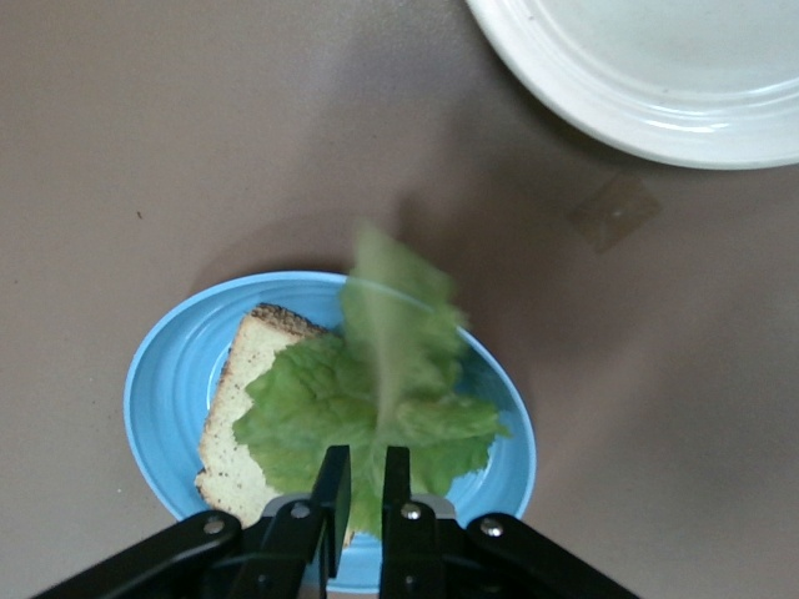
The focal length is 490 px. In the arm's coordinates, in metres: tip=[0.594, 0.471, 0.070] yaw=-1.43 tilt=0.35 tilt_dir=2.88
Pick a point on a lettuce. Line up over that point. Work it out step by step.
Lettuce: pixel (370, 387)
Spot straight below the gripper: (384, 424)
Offset right in the image ≈ -0.008 m
Offset up in the image ≈ 0.009 m
Image right, in the arm's axes = (cos(yaw), sin(yaw)) = (cos(-1.43), sin(-1.43)) = (0.140, -0.990)
Image up, in the arm's axes = (-sin(yaw), cos(yaw)) = (0.990, 0.140)
Move = offset right × image right + offset up × image up = -0.008 × (0.140, -0.990) + 0.009 × (0.990, 0.140) = (0.008, 0.009) m
New position = tip + move = (0.594, 0.471) + (0.008, 0.009) = (0.602, 0.480) m
Distance to move = √(0.008² + 0.009²) = 0.012 m
Already lined up (within 0.02 m)? 0.012 < 0.02, so yes
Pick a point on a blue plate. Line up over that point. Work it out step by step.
Blue plate: pixel (172, 374)
Spot straight below the gripper: (384, 424)
Offset right in the image ≈ -0.105 m
Offset up in the image ≈ -0.002 m
Image right, in the arm's axes = (cos(yaw), sin(yaw)) = (cos(-1.43), sin(-1.43)) = (0.140, -0.990)
Image up, in the arm's axes = (-sin(yaw), cos(yaw)) = (0.990, 0.140)
Move = offset right × image right + offset up × image up = -0.105 × (0.140, -0.990) + (-0.002) × (0.990, 0.140) = (-0.017, 0.104) m
New position = tip + move = (0.594, 0.471) + (-0.017, 0.104) = (0.577, 0.575) m
Distance to move = √((-0.017)² + 0.104²) = 0.105 m
Already lined up (within 0.02 m)? 0.105 ≥ 0.02, so no
